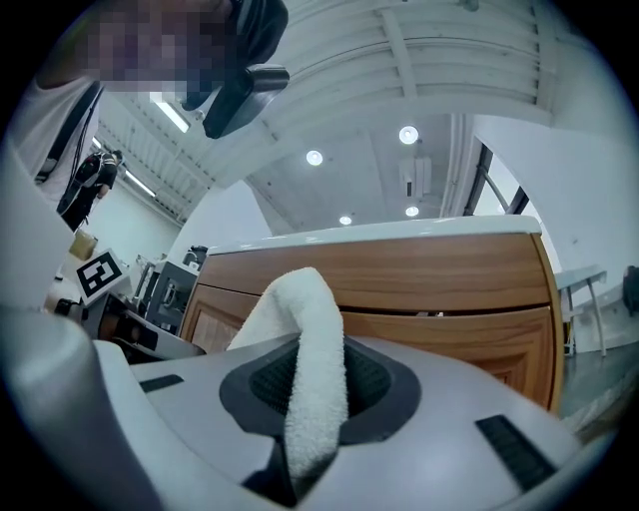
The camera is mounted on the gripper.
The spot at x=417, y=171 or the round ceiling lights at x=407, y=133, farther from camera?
The spot at x=417, y=171.

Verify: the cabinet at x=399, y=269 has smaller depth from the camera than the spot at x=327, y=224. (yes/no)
Yes.

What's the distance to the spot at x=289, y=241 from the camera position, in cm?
Around 21.8 cm.

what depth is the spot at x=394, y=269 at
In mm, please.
Around 136 mm.

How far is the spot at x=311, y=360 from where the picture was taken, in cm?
Around 8.1 cm.

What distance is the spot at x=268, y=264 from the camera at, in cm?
Around 21.5 cm.

